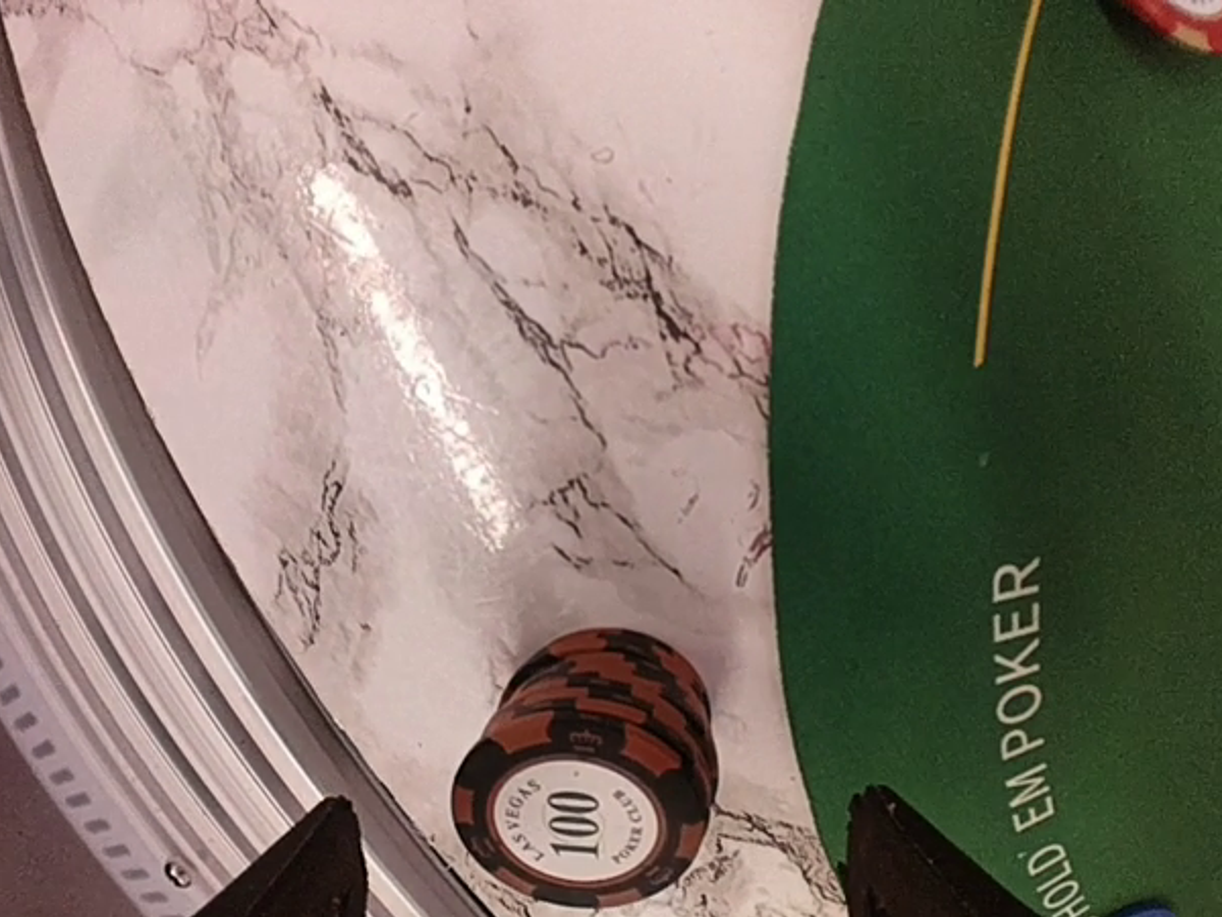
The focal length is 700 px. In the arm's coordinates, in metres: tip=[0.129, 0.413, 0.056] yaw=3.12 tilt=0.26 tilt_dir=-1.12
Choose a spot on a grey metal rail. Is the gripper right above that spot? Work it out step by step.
Grey metal rail: pixel (47, 614)
Spot straight below the gripper: (611, 821)
Gap right in the picture: about -0.163 m
Gap up in the picture: about 0.004 m
Picture right, in the arm's axes = (cos(yaw), sin(yaw)) = (cos(3.12), sin(3.12)) = (-1.000, 0.022)
Picture up, in the arm's axes = (-sin(yaw), cos(yaw)) = (-0.022, -1.000)
Move = gap right * picture right + gap up * picture up = -0.163 * (-1.000, 0.022) + 0.004 * (-0.022, -1.000) = (0.163, -0.008) m
Goal = tip + move = (0.129, 0.413) + (0.163, -0.008) = (0.292, 0.405) m
Length of the move = sqrt(0.163^2 + (-0.008)^2) = 0.163 m
Lined up (within 0.02 m)? 0.163 >= 0.02, so no
